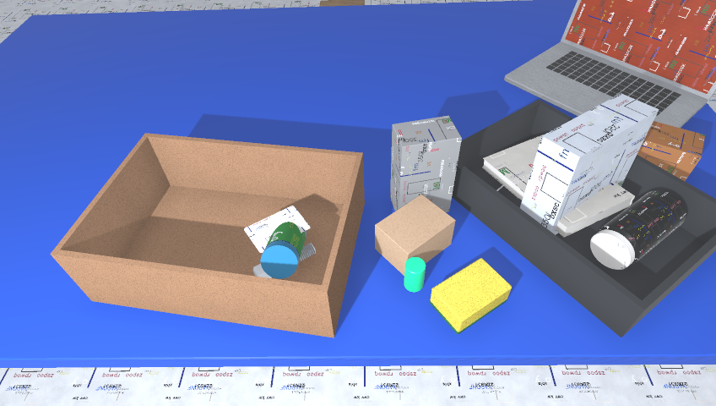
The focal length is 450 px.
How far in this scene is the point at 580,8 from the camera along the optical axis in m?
1.096

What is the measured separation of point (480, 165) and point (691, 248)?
36.1 cm

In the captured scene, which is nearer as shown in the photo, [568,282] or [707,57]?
[568,282]

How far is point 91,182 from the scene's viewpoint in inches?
34.41

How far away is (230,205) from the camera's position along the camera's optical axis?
0.814 metres

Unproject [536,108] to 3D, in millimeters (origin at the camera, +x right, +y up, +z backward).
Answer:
(347, 183, -878)

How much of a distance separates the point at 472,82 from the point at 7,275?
0.985m

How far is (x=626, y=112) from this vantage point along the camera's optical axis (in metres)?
0.670

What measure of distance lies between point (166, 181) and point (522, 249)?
2.097 ft

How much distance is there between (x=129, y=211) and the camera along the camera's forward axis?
0.745 metres

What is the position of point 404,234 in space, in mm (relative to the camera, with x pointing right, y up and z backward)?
(69, -48, -680)

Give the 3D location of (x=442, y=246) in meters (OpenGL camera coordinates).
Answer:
(0.136, -0.070, -0.725)

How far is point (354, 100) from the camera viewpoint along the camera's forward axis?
40.60 inches

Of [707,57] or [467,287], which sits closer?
[467,287]

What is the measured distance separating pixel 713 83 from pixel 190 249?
43.15 inches

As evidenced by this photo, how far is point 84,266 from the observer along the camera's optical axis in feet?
2.008

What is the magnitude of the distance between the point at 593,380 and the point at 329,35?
4.165ft

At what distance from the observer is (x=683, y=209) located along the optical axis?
27.46 inches

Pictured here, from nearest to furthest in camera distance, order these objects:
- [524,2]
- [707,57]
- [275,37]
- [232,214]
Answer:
[232,214], [707,57], [275,37], [524,2]

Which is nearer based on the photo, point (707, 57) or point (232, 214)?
point (232, 214)

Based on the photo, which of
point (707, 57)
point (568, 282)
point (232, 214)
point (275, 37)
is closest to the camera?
point (568, 282)

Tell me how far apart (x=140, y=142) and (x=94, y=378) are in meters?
1.029

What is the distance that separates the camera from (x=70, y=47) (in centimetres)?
124.8
